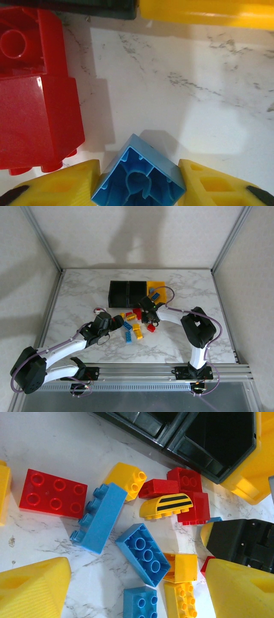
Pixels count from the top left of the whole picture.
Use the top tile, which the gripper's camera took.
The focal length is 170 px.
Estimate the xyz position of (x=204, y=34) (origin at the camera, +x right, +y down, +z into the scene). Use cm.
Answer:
(3.7, -3.8, 9.0)

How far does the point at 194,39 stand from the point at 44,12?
0.075m

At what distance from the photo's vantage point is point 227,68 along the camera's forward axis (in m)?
0.091

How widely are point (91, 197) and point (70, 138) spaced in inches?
1.14

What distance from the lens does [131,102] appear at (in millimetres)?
97

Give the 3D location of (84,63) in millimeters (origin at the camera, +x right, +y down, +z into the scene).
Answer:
(-30, -23, 97)

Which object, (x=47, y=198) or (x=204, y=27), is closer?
(x=47, y=198)

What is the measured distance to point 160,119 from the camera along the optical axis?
97mm

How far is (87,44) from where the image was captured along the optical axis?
96 mm

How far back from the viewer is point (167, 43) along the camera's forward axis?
9.2 cm

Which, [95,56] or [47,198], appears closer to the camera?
[47,198]

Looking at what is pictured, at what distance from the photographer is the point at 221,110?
3.68 inches

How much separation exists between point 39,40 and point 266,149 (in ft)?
0.433

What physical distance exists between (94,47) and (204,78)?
64 millimetres

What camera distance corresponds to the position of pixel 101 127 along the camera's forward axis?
0.328 ft

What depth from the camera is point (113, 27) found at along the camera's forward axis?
0.307ft
